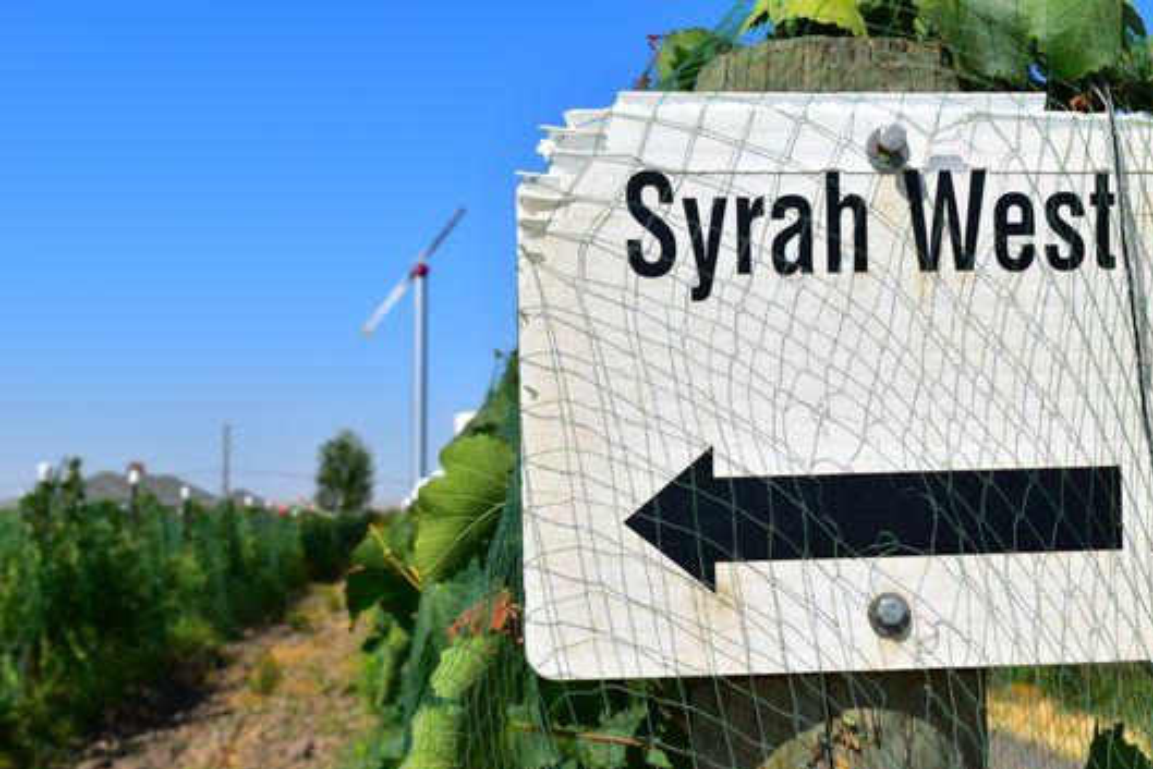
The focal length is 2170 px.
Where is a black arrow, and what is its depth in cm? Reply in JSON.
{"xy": [879, 515], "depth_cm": 92.2}
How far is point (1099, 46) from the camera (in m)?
0.955
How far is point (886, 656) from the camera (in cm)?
92.3
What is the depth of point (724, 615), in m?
0.920
